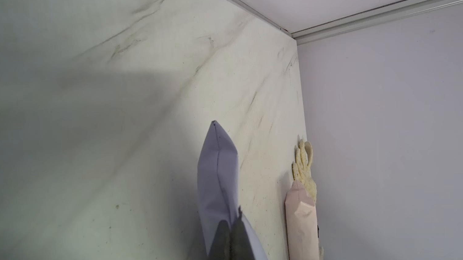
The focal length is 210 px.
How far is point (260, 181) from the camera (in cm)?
28.8
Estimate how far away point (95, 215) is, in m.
0.11
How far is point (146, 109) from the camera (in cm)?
14.2
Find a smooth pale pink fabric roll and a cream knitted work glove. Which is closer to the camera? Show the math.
Smooth pale pink fabric roll: at (300, 207), depth ~ 33.0 cm
Cream knitted work glove: at (300, 167), depth ~ 44.9 cm
Compare the depths: 33.0 < 44.9
Closer to the camera: smooth pale pink fabric roll
